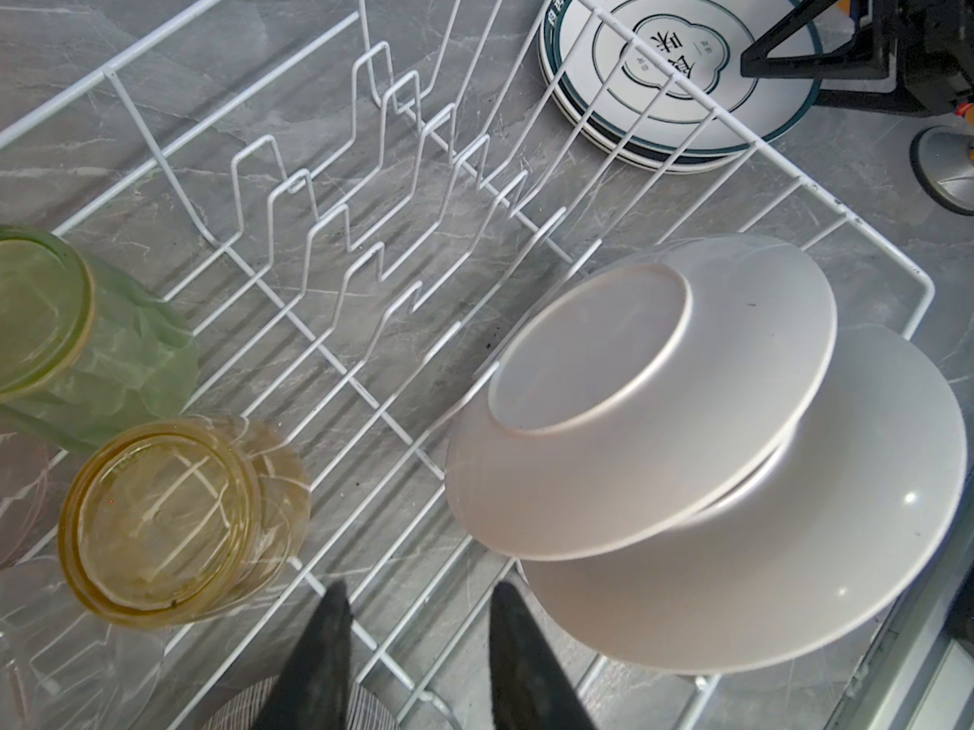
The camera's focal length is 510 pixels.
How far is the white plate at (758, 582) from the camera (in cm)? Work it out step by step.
True size: about 14.0 cm
Opposite edges: (608, 654), (956, 402)
Size in pixels = sqrt((956 - 608)^2 + (654 - 402)^2) = 430 px
Distance from the camera = focal length * true size / size in pixels = 510 * 14.0 / 430 = 16.6 cm
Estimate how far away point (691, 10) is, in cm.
39.4
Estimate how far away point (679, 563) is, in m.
0.181
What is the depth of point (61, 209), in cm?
31.4
